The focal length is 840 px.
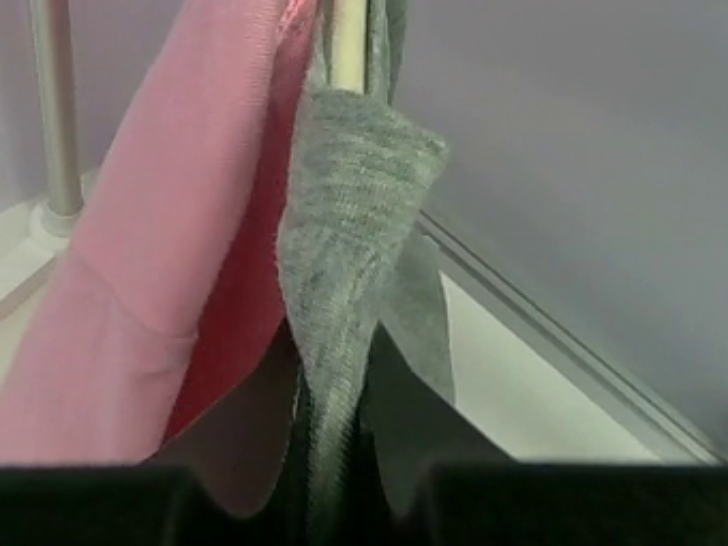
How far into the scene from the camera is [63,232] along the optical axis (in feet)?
2.045

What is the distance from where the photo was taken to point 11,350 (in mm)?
581

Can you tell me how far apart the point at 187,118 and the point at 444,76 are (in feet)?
1.911

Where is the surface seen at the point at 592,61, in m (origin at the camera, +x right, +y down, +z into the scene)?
(0.165, -0.154, 0.602)

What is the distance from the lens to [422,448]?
85 millimetres

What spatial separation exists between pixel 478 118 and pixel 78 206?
13.14 inches

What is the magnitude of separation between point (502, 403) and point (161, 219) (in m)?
0.502

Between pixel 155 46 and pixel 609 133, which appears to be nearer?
pixel 609 133

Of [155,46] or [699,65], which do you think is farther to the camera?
[155,46]

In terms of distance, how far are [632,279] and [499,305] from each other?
0.108m

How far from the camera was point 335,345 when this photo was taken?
11.1 cm

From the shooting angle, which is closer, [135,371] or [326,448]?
[326,448]

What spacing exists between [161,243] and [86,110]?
0.546 metres

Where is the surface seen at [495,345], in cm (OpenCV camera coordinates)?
(10.2, 5.6, 66.3)

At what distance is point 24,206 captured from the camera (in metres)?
0.662

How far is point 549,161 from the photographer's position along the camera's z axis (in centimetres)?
67.5

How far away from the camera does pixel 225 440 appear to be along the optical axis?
0.288 ft

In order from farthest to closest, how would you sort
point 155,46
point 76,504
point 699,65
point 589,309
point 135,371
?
point 589,309 > point 155,46 > point 699,65 > point 135,371 > point 76,504

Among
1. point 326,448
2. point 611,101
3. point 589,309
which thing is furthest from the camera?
point 589,309

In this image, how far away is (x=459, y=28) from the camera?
67.4 cm

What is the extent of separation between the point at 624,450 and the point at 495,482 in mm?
630

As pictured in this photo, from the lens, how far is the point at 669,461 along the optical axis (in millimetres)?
632

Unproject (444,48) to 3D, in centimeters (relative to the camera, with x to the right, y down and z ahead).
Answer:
(6.7, -18.9, 69.6)
